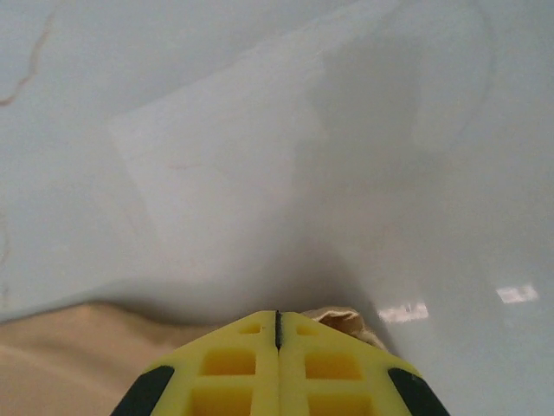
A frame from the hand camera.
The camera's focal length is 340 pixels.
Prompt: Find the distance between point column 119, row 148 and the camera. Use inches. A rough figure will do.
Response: 5 inches.

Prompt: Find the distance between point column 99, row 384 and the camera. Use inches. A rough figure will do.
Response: 7 inches.

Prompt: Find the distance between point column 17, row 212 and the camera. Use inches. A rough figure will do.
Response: 6 inches.

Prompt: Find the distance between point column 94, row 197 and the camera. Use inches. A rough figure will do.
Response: 5 inches.

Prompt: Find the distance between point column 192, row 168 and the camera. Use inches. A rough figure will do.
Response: 5 inches.

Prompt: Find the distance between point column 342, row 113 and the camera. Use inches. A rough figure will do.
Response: 4 inches.

